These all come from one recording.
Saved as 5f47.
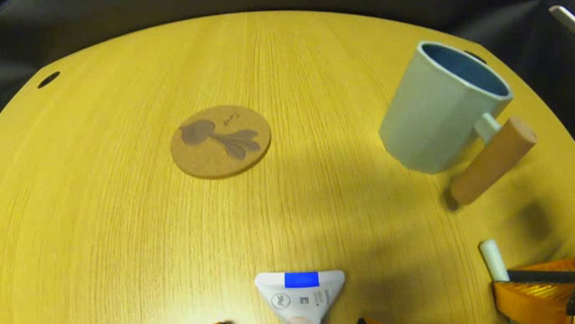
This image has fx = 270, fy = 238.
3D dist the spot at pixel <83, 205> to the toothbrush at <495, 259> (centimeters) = 32.4
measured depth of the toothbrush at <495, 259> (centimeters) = 14.1
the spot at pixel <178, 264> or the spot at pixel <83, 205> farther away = spot at pixel <83, 205>
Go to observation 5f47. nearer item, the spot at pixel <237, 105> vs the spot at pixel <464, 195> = spot at pixel <464, 195>
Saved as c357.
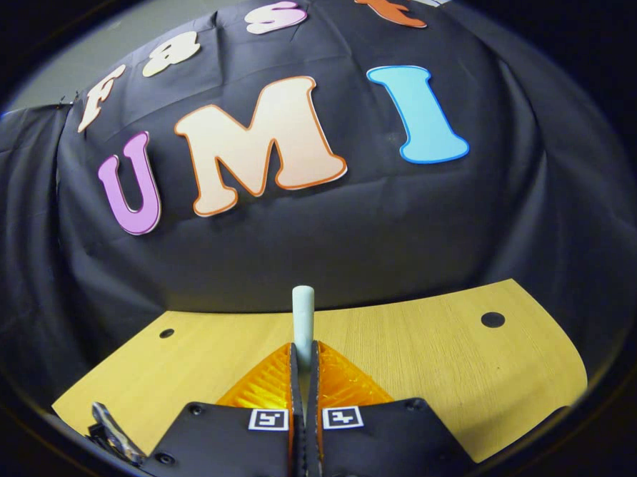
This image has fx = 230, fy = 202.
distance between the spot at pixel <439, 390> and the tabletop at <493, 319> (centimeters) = 19.9
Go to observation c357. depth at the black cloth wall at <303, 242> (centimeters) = 46.9
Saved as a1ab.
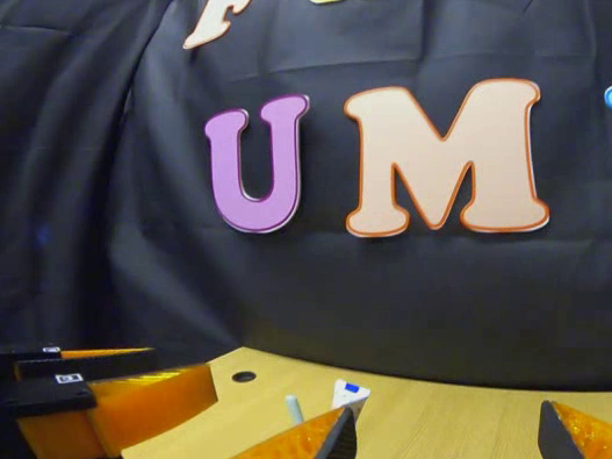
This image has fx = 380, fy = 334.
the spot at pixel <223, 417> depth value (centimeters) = 53.1
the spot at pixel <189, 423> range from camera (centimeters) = 52.0
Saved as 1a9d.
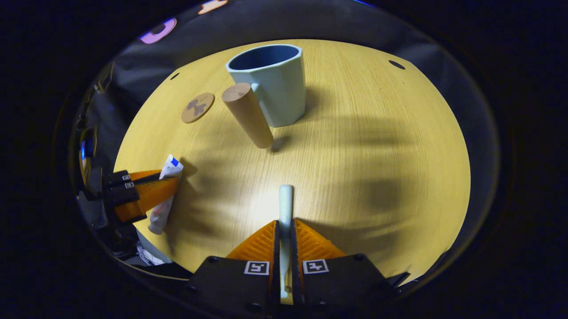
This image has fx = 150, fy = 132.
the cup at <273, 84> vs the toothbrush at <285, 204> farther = toothbrush
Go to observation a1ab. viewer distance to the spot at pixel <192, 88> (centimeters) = 80.5
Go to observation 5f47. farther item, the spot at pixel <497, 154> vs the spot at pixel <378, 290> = spot at pixel <378, 290>
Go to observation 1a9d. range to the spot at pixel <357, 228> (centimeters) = 11.3
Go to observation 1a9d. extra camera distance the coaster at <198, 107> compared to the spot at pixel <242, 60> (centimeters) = 9.3
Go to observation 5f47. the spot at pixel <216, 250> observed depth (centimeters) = 15.1
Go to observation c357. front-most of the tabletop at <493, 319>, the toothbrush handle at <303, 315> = toothbrush handle
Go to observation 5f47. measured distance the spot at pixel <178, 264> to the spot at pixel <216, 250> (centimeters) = 2.7
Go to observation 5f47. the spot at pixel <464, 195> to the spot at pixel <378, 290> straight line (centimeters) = 9.1
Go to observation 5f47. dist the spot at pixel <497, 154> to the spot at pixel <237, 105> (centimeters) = 20.9
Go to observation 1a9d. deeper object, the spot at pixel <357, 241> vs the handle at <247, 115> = spot at pixel <357, 241>
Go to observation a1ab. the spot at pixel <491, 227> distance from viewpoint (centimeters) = 54.2
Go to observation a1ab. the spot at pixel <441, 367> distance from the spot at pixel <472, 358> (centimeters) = 6.3
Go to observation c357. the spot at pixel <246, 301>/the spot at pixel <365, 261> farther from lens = spot at pixel <246, 301>
